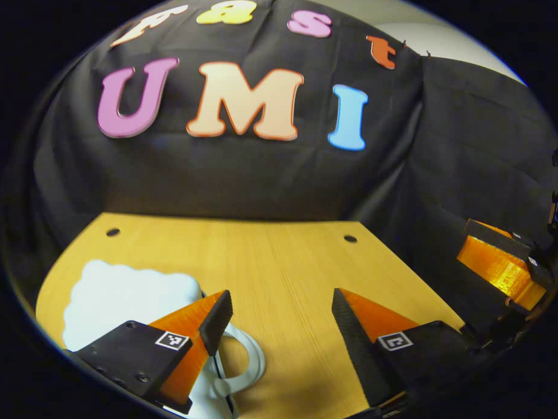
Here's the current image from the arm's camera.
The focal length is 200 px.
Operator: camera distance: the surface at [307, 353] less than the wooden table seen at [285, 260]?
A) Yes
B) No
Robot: A
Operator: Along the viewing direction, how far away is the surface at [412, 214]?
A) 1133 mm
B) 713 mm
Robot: B
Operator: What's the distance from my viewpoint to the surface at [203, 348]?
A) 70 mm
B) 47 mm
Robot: A
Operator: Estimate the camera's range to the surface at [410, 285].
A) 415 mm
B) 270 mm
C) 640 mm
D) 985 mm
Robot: A
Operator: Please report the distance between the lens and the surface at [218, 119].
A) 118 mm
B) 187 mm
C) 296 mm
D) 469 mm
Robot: D
